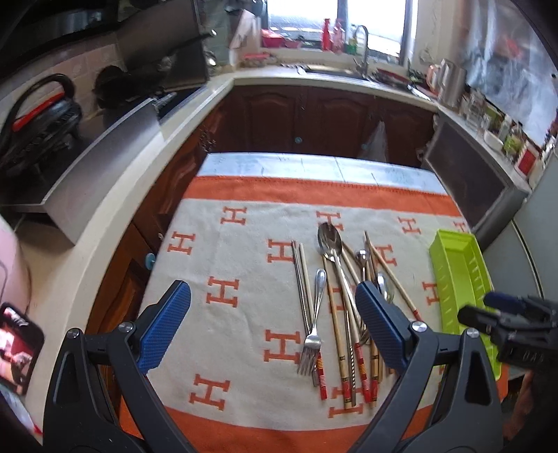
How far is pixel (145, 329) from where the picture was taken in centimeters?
6.9
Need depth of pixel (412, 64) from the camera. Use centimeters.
100.8
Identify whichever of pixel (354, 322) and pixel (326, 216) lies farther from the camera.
pixel (326, 216)
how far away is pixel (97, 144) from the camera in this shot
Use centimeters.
24.9
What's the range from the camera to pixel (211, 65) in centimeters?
84.0
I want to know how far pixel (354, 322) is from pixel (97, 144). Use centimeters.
48.1
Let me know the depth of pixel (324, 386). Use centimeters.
20.2
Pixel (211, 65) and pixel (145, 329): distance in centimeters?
115.0
